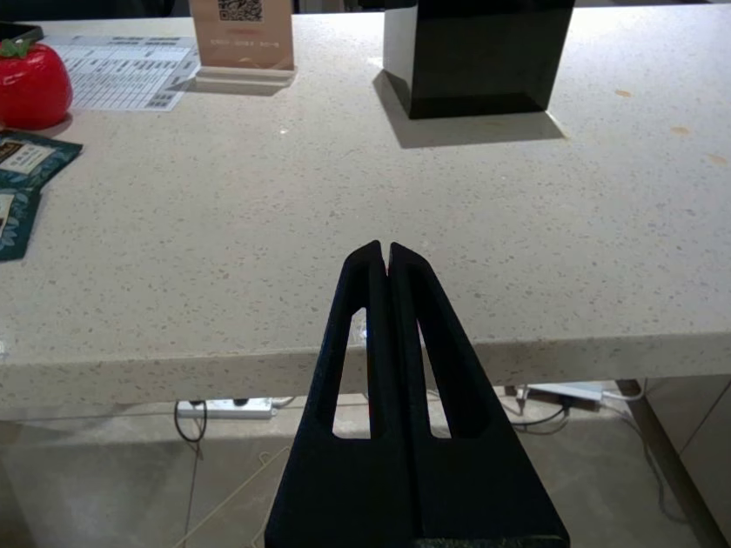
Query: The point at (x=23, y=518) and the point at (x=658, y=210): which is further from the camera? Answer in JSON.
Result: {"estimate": "point at (x=23, y=518)"}
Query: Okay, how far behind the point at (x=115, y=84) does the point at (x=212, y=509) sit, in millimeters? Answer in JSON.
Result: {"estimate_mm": 557}
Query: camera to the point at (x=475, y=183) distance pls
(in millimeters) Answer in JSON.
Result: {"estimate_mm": 454}
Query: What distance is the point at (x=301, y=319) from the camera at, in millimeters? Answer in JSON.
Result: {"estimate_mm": 332}
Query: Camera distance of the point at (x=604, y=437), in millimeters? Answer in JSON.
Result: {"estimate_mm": 1281}
